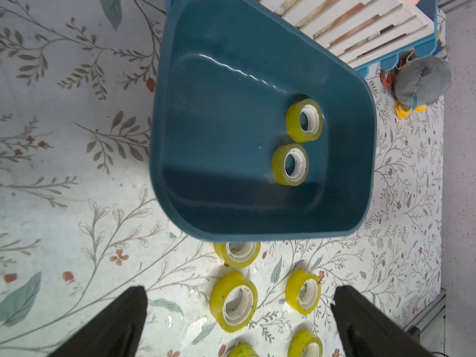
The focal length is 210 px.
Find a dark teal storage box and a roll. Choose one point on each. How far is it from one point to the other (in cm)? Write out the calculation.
Dark teal storage box: at (242, 66), depth ≈ 21.6 cm
Roll: at (232, 312), depth ≈ 21.9 cm
Gap in the image plane ≈ 24.1 cm
Depth gap = 21.9 - 21.6 = 0.3 cm
Total distance = sqrt(gap in the image plane^2 + depth gap^2) = sqrt(24.1^2 + 0.3^2) = 24.1 cm
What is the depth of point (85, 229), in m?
0.157
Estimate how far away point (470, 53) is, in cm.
57.9
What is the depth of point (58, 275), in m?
0.149
